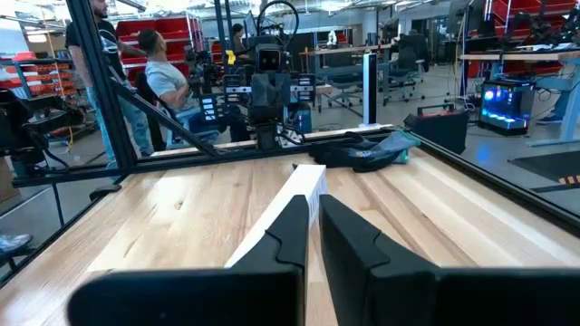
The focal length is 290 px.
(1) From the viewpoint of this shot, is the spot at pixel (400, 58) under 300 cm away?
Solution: nope
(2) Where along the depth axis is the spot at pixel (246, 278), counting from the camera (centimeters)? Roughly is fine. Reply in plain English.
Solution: In camera coordinates, the spot at pixel (246, 278) has a depth of 4 cm.
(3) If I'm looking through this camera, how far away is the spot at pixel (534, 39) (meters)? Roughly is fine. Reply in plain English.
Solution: From where the picture was taken, the spot at pixel (534, 39) is about 2.86 m away.
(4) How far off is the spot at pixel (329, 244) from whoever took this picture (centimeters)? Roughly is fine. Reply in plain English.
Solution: From where the picture was taken, the spot at pixel (329, 244) is about 9 cm away.
